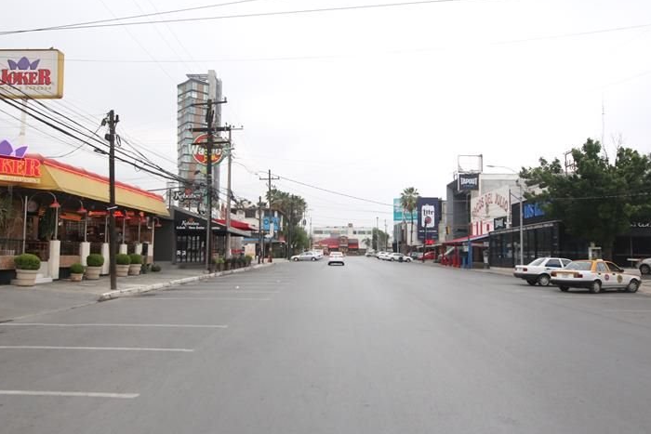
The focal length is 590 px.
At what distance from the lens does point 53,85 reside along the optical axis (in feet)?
64.1

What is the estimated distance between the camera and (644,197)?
3501cm

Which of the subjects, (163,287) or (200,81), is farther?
(200,81)

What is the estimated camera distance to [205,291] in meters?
24.1

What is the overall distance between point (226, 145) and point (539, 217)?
2584 centimetres

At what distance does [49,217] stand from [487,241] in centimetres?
4670

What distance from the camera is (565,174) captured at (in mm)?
37007

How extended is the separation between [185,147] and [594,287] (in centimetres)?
5644

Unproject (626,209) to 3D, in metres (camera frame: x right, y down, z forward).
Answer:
(17.08, -0.42, 33.13)

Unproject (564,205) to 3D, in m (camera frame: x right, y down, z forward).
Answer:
(14.84, -0.69, 36.35)

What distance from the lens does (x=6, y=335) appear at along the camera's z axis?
39.7 feet

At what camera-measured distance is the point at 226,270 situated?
1773 inches

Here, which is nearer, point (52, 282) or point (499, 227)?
point (52, 282)

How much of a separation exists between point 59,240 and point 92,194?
2.80 m

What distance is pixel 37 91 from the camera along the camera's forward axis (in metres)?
19.6

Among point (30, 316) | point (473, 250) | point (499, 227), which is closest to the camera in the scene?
point (30, 316)

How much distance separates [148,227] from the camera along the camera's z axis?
39.8 meters

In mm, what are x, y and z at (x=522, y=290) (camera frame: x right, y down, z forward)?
(8799, 3285, 26147)

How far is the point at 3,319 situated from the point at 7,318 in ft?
0.69

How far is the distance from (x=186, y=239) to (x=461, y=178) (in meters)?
39.3

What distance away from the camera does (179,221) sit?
143 ft

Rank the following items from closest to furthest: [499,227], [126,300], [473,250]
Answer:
1. [126,300]
2. [499,227]
3. [473,250]

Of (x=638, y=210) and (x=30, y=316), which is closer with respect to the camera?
(x=30, y=316)
